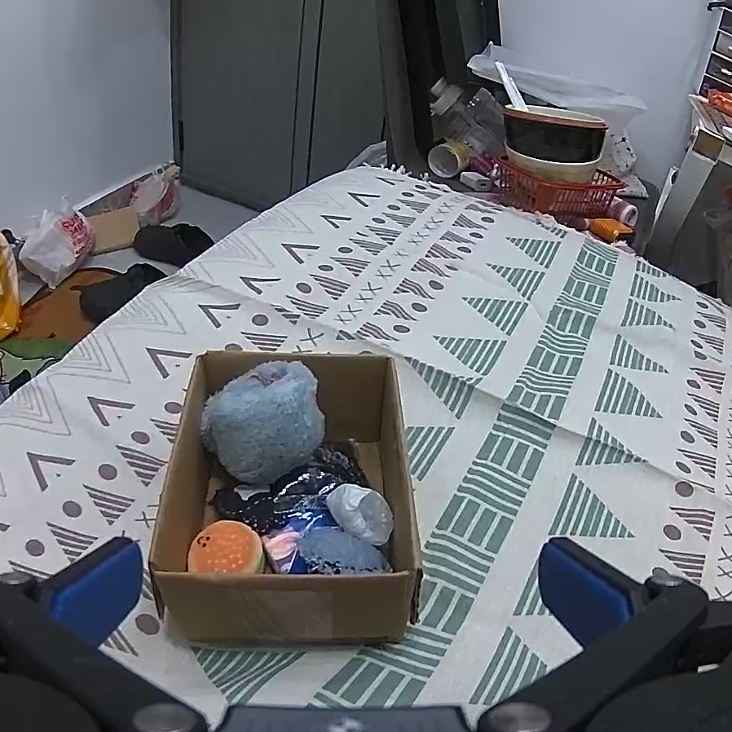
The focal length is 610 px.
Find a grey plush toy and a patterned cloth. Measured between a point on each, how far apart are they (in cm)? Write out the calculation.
Grey plush toy: pixel (261, 425), depth ~ 41.7 cm
Patterned cloth: pixel (583, 396), depth ~ 57.4 cm
Gap in the image plane ~ 29.7 cm
Depth gap = 57.4 - 41.7 = 15.7 cm
Distance = sqrt(gap in the image plane**2 + depth gap**2) = sqrt(29.7**2 + 15.7**2) = 33.6 cm
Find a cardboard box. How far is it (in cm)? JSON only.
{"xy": [225, 610], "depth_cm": 34.4}
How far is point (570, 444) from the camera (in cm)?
52.9
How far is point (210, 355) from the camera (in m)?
0.471
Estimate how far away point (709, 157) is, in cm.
67.0
